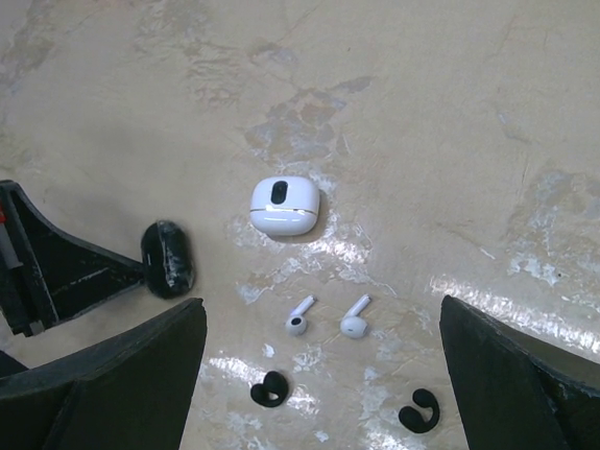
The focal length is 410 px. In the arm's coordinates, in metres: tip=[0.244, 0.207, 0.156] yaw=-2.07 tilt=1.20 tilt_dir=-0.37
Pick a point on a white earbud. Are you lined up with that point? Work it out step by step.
White earbud: pixel (353, 326)
Spot straight below the gripper: (390, 342)
Error right in the picture ≈ -0.022 m
Error up in the picture ≈ 0.010 m
Picture right, in the arm's axes = (cos(yaw), sin(yaw)) = (cos(-2.07), sin(-2.07)) = (-0.479, -0.878)
Picture up, in the arm's axes = (-sin(yaw), cos(yaw)) = (0.878, -0.479)
Move = error right × picture right + error up × picture up = -0.022 × (-0.479, -0.878) + 0.010 × (0.878, -0.479) = (0.019, 0.015) m
Goal = tip + move = (0.244, 0.207) + (0.019, 0.015) = (0.263, 0.222) m
Length of the move = √(0.019² + 0.015²) = 0.024 m
Lined up (within 0.02 m)? 0.024 ≥ 0.02, so no
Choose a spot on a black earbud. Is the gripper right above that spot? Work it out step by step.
Black earbud: pixel (411, 418)
Spot straight below the gripper: (390, 342)
Error right in the picture ≈ 0.012 m
Error up in the picture ≈ -0.048 m
Picture right, in the arm's axes = (cos(yaw), sin(yaw)) = (cos(-2.07), sin(-2.07)) = (-0.479, -0.878)
Picture up, in the arm's axes = (-sin(yaw), cos(yaw)) = (0.878, -0.479)
Move = error right × picture right + error up × picture up = 0.012 × (-0.479, -0.878) + (-0.048) × (0.878, -0.479) = (-0.048, 0.012) m
Goal = tip + move = (0.244, 0.207) + (-0.048, 0.012) = (0.196, 0.219) m
Length of the move = √((-0.048)² + 0.012²) = 0.049 m
Lined up (within 0.02 m)? 0.049 ≥ 0.02, so no
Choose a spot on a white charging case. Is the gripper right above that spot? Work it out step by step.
White charging case: pixel (286, 200)
Spot straight below the gripper: (390, 342)
Error right in the picture ≈ -0.066 m
Error up in the picture ≈ 0.100 m
Picture right, in the arm's axes = (cos(yaw), sin(yaw)) = (cos(-2.07), sin(-2.07)) = (-0.479, -0.878)
Picture up, in the arm's axes = (-sin(yaw), cos(yaw)) = (0.878, -0.479)
Move = error right × picture right + error up × picture up = -0.066 × (-0.479, -0.878) + 0.100 × (0.878, -0.479) = (0.119, 0.010) m
Goal = tip + move = (0.244, 0.207) + (0.119, 0.010) = (0.363, 0.217) m
Length of the move = √(0.119² + 0.010²) = 0.119 m
Lined up (within 0.02 m)? 0.119 ≥ 0.02, so no
